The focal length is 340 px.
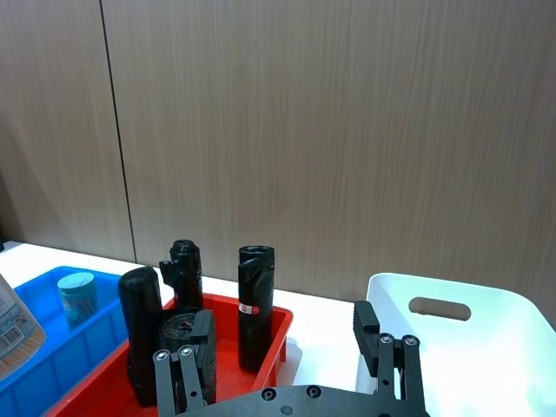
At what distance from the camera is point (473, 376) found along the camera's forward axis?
0.439 metres

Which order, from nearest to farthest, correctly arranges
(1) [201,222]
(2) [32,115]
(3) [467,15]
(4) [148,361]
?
(4) [148,361] < (3) [467,15] < (1) [201,222] < (2) [32,115]

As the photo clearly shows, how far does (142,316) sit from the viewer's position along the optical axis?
35.9cm

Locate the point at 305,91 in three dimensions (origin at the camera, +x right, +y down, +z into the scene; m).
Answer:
(0.045, -0.181, 0.527)

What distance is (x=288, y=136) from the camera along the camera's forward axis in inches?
21.91

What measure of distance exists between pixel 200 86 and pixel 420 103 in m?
0.352

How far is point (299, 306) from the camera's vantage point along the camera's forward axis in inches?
23.69

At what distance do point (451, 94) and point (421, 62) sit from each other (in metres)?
0.059

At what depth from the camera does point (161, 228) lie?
2.265 feet

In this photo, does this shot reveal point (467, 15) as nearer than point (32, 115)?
Yes

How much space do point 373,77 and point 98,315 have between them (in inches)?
19.76

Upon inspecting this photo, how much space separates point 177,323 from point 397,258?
393 millimetres

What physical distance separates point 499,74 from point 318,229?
0.339m

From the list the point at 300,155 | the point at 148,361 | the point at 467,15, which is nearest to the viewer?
the point at 148,361

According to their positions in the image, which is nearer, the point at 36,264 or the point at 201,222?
the point at 201,222

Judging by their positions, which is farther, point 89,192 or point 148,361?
point 89,192

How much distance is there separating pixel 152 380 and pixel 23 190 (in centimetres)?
63.5

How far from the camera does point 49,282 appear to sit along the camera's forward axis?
21.57 inches

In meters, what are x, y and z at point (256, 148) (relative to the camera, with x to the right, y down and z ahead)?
(-0.033, -0.102, 0.580)

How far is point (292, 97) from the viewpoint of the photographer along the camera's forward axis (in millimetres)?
536

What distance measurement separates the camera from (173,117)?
2.004 ft

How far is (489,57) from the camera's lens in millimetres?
440

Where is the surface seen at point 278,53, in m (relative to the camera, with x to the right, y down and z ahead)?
(0.003, -0.239, 0.523)
